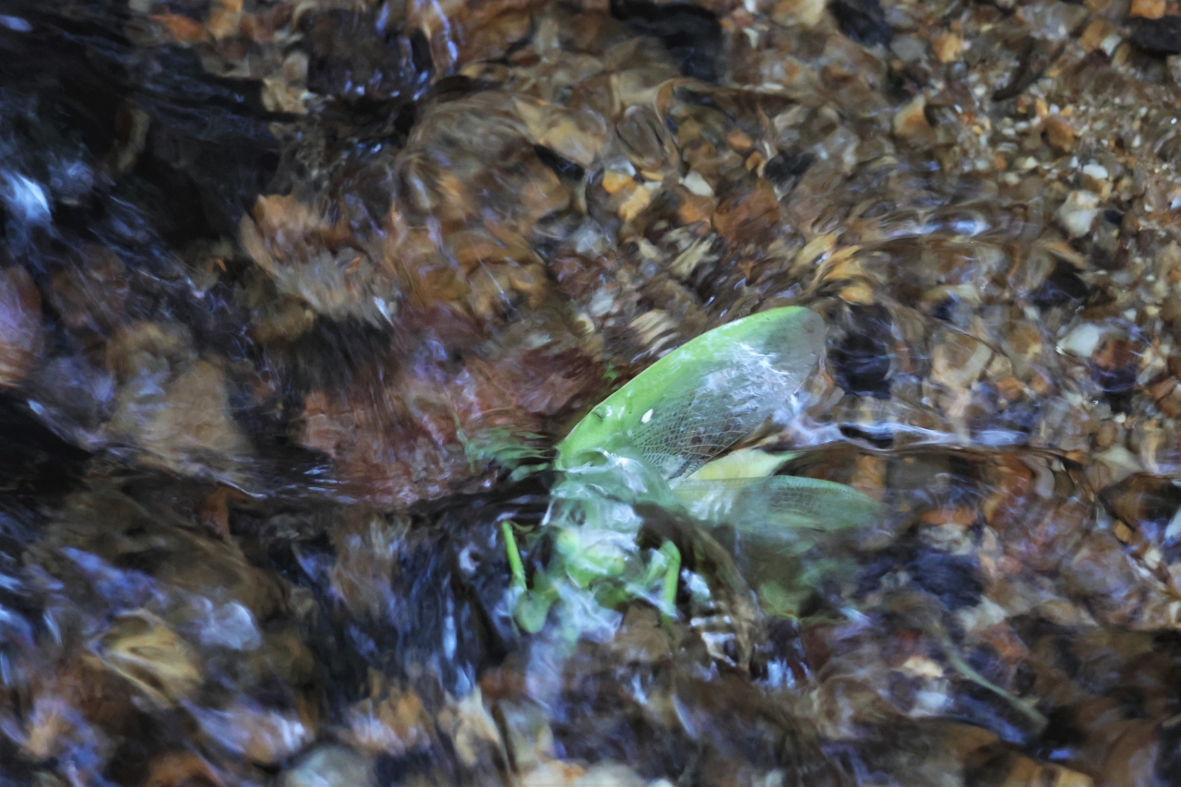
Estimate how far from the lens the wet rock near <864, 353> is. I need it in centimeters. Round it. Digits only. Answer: 18
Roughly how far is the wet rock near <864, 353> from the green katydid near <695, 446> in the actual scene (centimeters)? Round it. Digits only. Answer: 4
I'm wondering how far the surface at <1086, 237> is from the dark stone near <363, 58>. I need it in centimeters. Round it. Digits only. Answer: 14
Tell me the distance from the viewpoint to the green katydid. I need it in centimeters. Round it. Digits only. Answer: 16
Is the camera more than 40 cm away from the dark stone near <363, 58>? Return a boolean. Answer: false
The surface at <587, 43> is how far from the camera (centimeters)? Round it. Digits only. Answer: 17
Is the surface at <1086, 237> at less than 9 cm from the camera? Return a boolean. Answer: false
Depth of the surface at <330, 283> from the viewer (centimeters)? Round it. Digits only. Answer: 16
